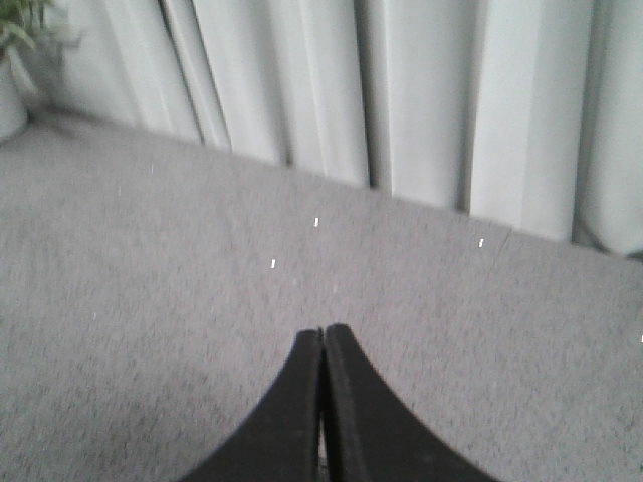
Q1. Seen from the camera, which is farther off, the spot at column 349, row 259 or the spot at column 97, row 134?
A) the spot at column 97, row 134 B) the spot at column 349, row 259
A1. A) the spot at column 97, row 134

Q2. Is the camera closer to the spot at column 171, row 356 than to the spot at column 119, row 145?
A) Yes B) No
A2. A) Yes

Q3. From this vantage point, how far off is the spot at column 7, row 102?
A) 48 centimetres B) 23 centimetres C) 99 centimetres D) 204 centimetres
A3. C) 99 centimetres

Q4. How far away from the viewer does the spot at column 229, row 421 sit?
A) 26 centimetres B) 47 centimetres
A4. B) 47 centimetres

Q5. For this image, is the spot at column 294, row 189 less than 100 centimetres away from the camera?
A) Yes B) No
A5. A) Yes

